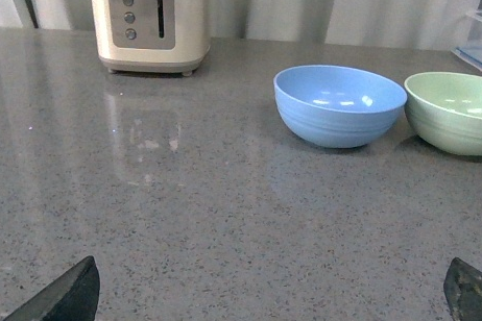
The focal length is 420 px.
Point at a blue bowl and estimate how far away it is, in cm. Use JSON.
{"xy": [328, 95], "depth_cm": 47.7}
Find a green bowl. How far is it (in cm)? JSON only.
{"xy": [481, 122], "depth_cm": 36.8}
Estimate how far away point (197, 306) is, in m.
0.249
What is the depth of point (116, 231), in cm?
30.3
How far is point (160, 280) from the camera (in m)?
0.265
